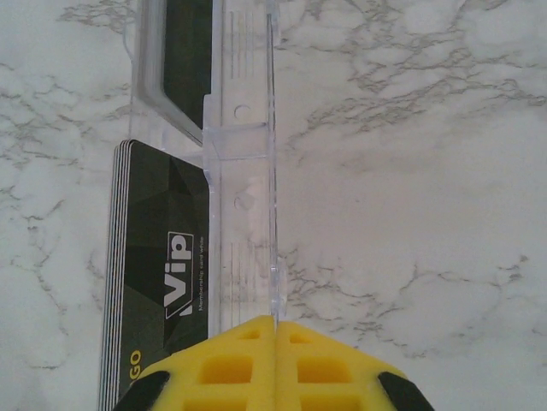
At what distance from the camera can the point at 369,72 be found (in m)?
0.201

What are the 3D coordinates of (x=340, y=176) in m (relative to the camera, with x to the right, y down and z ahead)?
(0.039, -0.018, 0.193)

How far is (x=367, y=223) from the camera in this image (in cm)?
18.7

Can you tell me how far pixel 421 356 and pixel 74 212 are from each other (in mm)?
221

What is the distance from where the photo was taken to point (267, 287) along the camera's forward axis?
0.621 ft

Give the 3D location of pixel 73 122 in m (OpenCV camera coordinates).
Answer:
(-0.135, -0.058, 0.226)

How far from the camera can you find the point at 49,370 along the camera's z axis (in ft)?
0.655

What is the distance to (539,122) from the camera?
183 millimetres

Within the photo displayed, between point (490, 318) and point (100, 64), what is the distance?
11.18 inches

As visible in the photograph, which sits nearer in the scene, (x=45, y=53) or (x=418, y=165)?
(x=418, y=165)

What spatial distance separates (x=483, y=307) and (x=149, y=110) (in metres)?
0.226

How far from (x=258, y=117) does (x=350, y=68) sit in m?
0.063

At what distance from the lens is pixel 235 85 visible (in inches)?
8.36

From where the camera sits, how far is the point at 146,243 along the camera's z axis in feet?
0.333

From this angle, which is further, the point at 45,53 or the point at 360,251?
the point at 45,53

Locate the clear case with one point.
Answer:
(244, 171)

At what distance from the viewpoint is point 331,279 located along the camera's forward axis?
18.5 centimetres

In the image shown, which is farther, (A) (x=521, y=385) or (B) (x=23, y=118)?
(B) (x=23, y=118)
